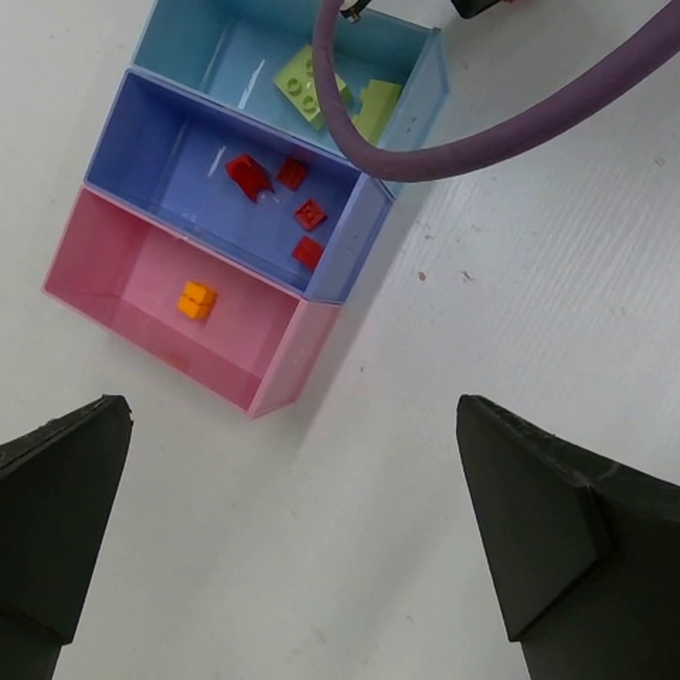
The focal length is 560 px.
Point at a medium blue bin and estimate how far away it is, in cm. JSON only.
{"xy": [169, 142], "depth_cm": 38.6}
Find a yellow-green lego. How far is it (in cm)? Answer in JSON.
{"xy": [295, 81], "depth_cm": 34.5}
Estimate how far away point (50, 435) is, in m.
0.112
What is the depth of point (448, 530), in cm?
34.7
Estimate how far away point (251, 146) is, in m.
0.374
